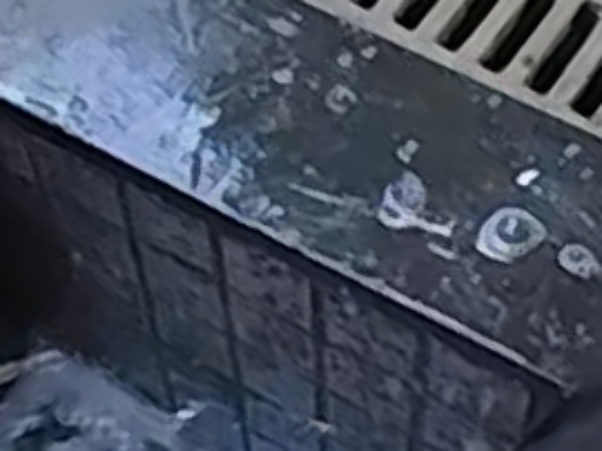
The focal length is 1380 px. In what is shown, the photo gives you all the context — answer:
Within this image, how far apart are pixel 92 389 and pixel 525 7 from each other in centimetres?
59.2

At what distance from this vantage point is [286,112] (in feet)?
1.876

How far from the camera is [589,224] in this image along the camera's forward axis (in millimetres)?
537

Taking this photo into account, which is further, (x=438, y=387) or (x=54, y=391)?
(x=54, y=391)

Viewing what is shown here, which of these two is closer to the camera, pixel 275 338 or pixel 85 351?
pixel 275 338

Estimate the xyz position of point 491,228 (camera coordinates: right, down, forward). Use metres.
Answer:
(0.075, 0.001, 0.539)

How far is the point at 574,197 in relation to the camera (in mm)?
543

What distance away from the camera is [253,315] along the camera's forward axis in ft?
2.022

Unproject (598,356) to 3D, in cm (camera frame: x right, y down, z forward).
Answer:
(11.1, 4.8, 50.9)

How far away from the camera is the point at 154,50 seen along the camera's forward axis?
595 mm

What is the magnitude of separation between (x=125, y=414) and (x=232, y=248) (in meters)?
0.260

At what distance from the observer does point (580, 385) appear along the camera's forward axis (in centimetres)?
50.4

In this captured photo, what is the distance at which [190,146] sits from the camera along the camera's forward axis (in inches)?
22.26

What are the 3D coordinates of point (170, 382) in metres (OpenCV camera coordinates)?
(-0.070, 0.084, 0.737)

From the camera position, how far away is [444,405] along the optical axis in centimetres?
57.3

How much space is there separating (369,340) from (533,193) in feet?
0.298

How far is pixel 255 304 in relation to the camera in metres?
0.605

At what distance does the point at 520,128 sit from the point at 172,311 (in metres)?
0.200

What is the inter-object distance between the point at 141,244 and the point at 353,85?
0.407ft

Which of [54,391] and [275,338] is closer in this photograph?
[275,338]

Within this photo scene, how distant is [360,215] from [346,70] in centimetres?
7.1
